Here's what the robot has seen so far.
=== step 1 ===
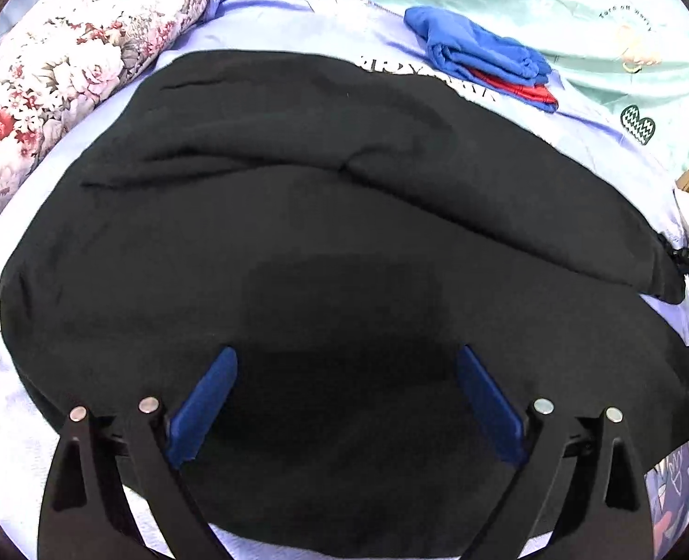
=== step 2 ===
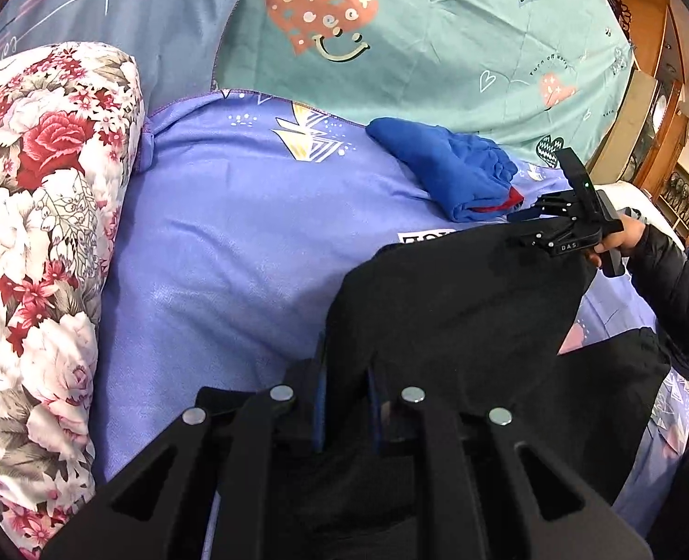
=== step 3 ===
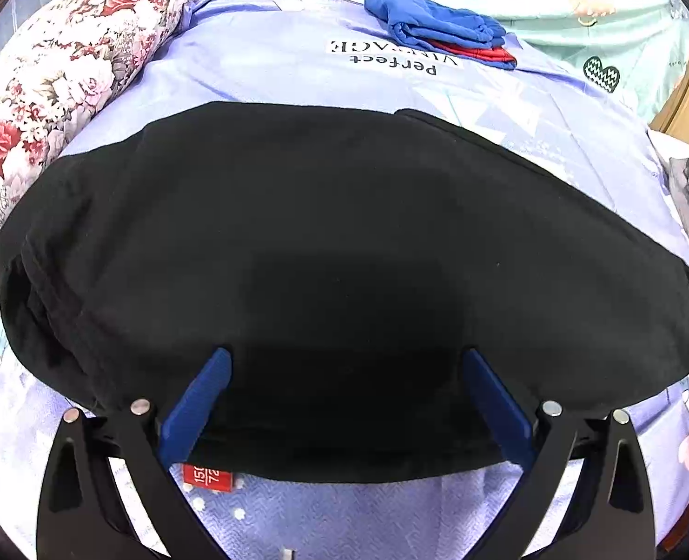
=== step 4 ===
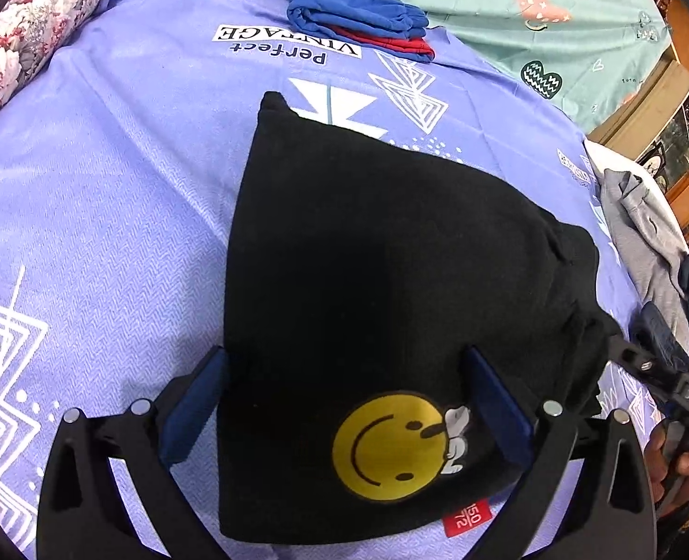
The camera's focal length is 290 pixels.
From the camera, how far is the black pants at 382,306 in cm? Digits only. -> 11.5
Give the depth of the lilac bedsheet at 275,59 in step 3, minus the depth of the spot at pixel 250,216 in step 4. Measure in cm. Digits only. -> 12.3
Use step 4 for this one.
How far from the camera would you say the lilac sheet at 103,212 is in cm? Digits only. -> 12.2
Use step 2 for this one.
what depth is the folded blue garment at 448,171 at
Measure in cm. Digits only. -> 31.9
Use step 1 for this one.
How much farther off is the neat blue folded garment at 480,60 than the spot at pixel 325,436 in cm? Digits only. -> 14.0
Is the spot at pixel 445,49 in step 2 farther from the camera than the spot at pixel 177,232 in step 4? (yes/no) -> yes
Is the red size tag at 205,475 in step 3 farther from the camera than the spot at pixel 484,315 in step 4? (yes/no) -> no
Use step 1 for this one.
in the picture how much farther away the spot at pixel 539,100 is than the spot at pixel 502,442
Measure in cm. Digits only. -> 20.0
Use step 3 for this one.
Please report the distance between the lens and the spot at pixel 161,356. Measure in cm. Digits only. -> 10.2
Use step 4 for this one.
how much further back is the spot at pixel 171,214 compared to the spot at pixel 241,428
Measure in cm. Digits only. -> 3.9
